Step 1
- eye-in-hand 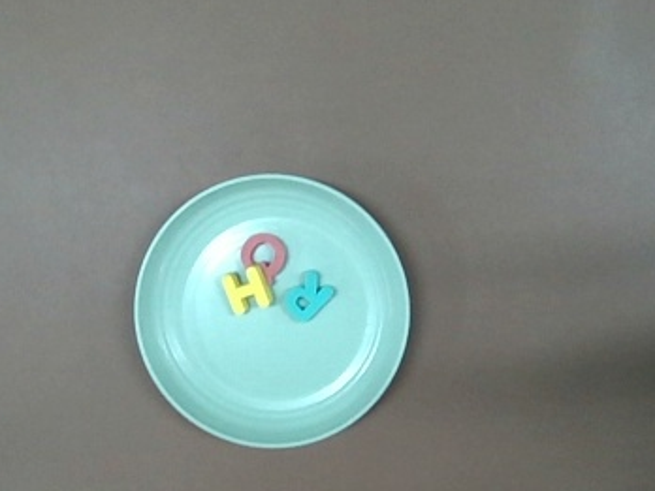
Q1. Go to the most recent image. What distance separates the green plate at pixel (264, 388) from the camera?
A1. 554 mm

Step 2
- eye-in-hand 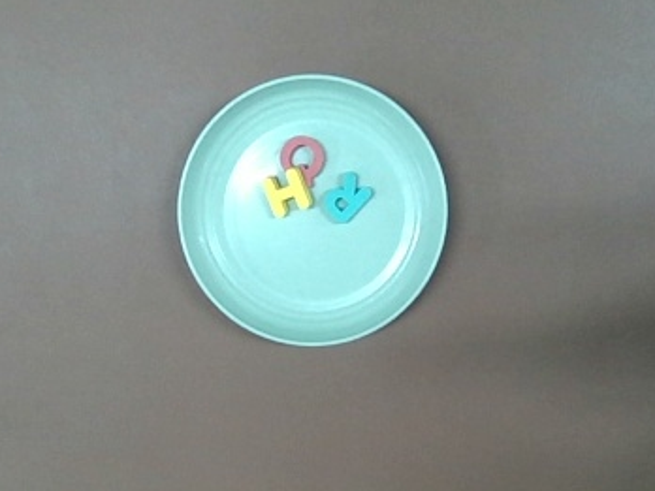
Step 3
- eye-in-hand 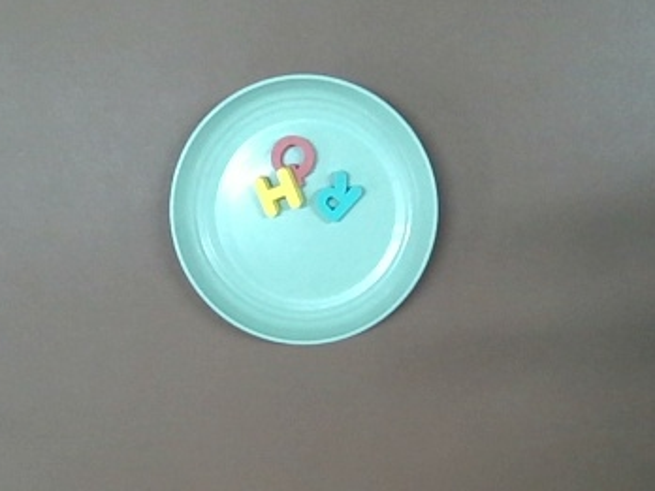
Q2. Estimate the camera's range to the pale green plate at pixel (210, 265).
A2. 566 mm

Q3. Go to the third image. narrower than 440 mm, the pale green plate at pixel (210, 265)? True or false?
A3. True

